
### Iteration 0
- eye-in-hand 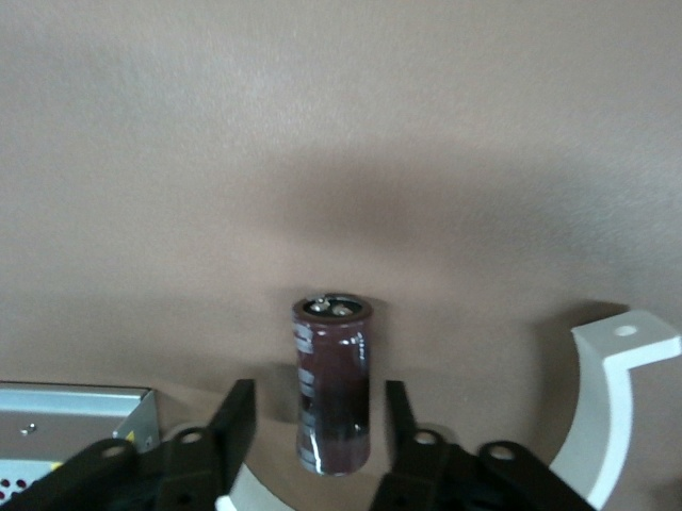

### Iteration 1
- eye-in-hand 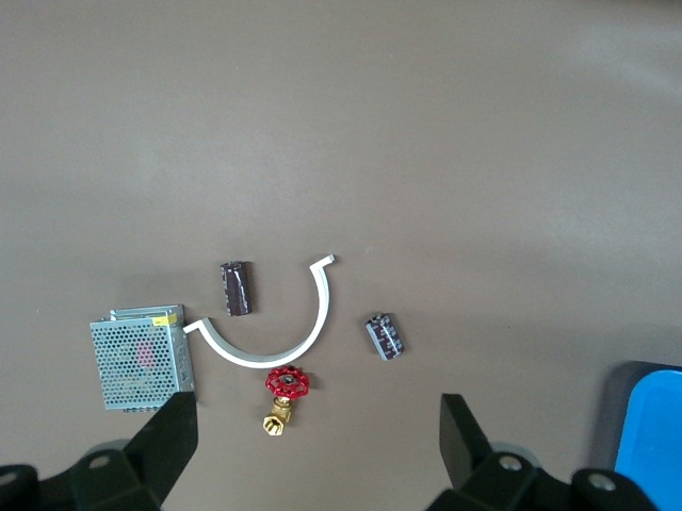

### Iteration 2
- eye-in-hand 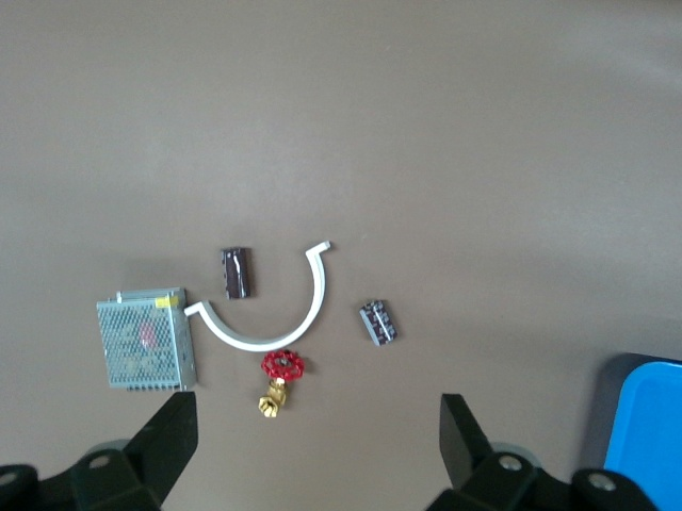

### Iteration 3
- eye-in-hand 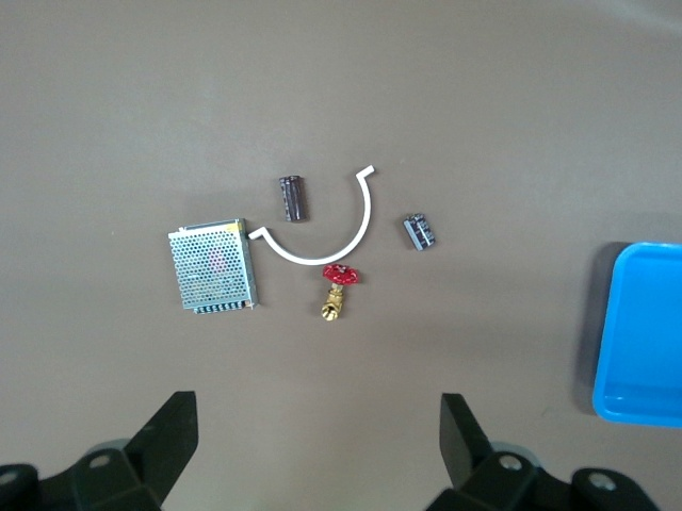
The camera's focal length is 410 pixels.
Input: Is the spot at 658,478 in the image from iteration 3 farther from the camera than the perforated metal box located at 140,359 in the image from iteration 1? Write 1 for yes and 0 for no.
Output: 1
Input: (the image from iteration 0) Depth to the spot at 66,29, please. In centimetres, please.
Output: 14.3
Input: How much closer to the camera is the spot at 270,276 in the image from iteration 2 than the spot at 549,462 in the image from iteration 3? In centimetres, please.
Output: 12.5
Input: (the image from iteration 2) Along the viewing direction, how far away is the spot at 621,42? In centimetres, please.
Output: 43.3
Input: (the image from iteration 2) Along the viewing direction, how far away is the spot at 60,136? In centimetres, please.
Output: 53.0
